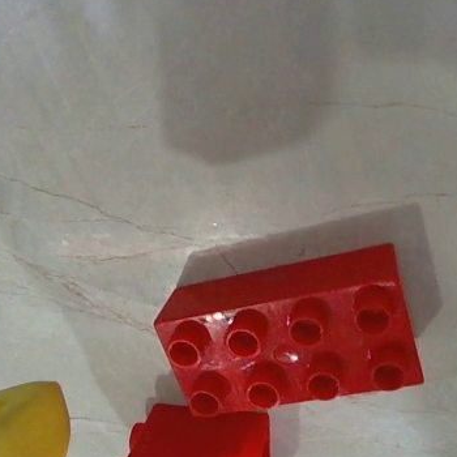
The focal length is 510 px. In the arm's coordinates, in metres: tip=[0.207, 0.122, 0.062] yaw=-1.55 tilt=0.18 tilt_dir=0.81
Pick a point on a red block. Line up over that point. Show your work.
Red block: pixel (317, 329)
Where the gripper would land: (297, 315)
Error right in the image ≈ 0.005 m
Error up in the image ≈ -0.005 m
Image right, in the arm's axes = (cos(yaw), sin(yaw)) = (cos(-1.55), sin(-1.55)) = (0.021, -1.000)
Image up, in the arm's axes = (-sin(yaw), cos(yaw)) = (1.000, 0.021)
Move = error right * image right + error up * image up = 0.005 * (0.021, -1.000) + (-0.005) * (1.000, 0.021) = (-0.005, -0.005) m
Target = tip + move = (0.207, 0.122) + (-0.005, -0.005) = (0.202, 0.117) m
Length of the move = sqrt((-0.005)^2 + (-0.005)^2) = 0.007 m
Lined up to begin with (within 0.02 m)? 0.007 < 0.02, so yes
